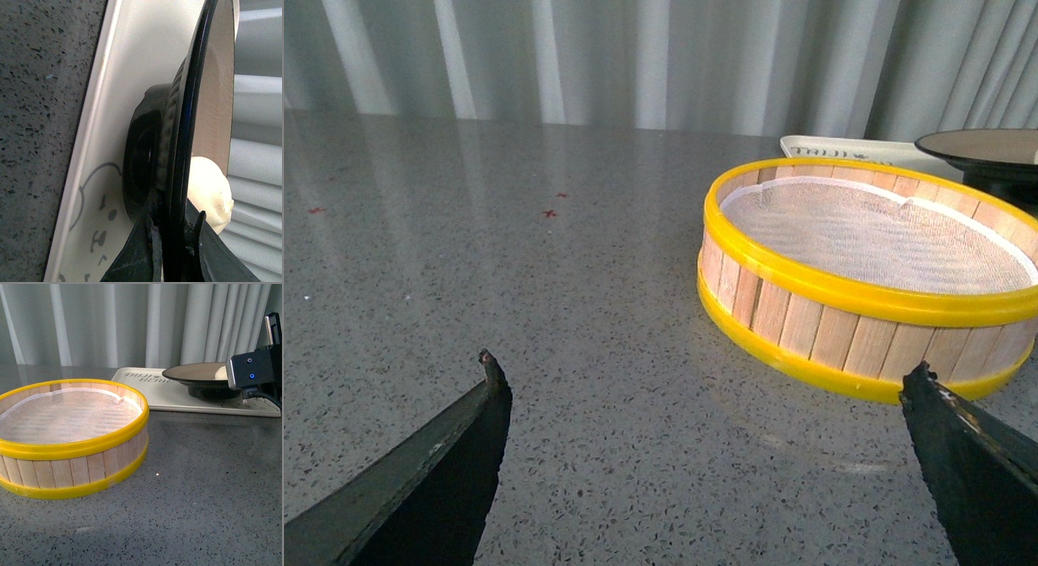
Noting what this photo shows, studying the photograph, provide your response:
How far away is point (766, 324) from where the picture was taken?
0.262 m

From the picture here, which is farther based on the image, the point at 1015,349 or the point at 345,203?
the point at 345,203

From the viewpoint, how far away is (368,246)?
1.221 ft

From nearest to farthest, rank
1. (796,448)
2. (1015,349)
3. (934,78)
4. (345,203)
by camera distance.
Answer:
1. (796,448)
2. (1015,349)
3. (345,203)
4. (934,78)

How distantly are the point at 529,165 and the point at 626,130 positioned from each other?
226 millimetres

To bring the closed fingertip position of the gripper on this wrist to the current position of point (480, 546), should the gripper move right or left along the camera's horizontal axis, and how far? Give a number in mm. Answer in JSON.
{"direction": "left", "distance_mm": 76}

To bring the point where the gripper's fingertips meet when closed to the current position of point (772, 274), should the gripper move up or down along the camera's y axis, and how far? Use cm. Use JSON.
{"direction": "up", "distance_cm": 2.9}

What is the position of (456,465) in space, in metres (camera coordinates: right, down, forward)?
(-0.033, 0.029, 0.077)

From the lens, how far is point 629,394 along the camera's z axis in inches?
9.65

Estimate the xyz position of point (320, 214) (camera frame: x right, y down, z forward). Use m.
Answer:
(-0.306, -0.067, 0.419)

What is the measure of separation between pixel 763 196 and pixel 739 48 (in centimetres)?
37.8

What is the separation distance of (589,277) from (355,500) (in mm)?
284

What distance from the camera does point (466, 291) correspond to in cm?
32.3

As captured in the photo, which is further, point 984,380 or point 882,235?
point 882,235

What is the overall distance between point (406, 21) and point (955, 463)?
0.845 metres

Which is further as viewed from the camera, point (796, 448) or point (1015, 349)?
point (1015, 349)

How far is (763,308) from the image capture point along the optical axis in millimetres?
259

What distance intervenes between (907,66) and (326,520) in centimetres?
80.5

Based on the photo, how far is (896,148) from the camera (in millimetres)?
689

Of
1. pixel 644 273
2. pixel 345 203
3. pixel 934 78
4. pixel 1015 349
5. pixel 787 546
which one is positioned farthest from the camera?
pixel 934 78

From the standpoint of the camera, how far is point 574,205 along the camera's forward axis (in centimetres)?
45.9

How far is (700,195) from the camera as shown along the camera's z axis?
499 millimetres

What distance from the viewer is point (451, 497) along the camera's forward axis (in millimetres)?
76

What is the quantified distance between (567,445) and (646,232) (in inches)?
9.29

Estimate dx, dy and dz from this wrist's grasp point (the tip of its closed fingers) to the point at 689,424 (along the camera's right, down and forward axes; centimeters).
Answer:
(0.6, 4.4, 12.7)

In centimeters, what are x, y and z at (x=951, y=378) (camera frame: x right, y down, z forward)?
(15.1, 4.6, 24.2)

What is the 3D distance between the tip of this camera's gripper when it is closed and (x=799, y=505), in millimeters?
125
